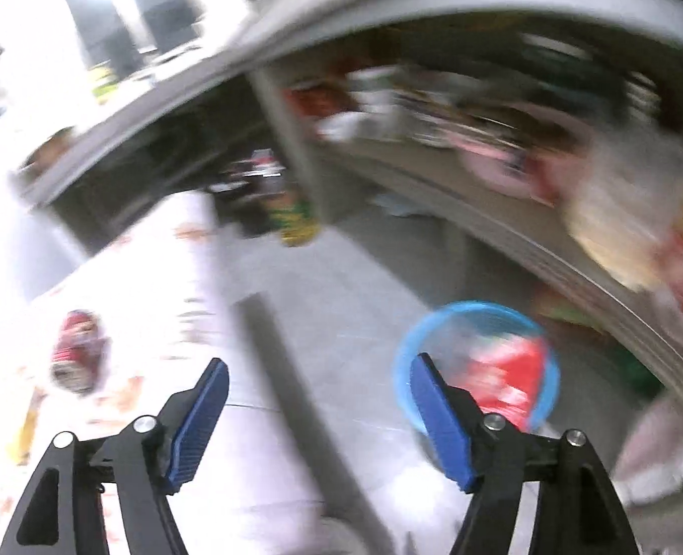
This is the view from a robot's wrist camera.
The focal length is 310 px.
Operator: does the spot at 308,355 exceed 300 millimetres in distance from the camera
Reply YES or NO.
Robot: YES
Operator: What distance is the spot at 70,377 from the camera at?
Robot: 225 millimetres
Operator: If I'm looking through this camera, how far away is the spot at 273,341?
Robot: 866 millimetres
